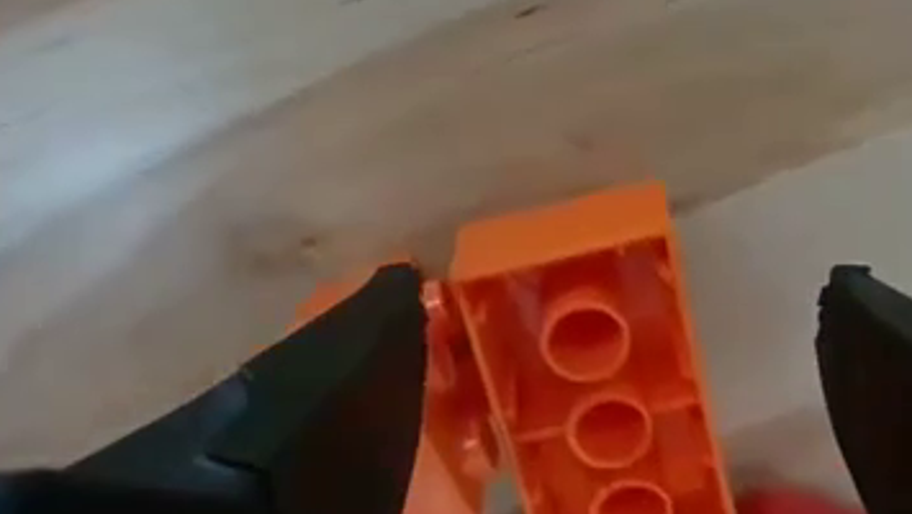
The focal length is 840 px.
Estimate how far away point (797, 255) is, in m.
0.14
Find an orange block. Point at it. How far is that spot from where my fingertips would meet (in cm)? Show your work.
Where the fingertips would meet: pixel (626, 302), depth ≈ 11.0 cm
Orange block: pixel (569, 286), depth ≈ 11.8 cm
Forward = object depth − fingertip depth = 11.8 − 11.0 = 0.8 cm
Right of the fingertips ≈ -0.7 cm
Down from the fingertips ≈ -0.1 cm
Distance = √(forward² + right² + down²) = √(0.8² + (-0.7)² + (-0.1)²) = 1.1 cm
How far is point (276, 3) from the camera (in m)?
0.12
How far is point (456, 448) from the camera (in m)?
0.12
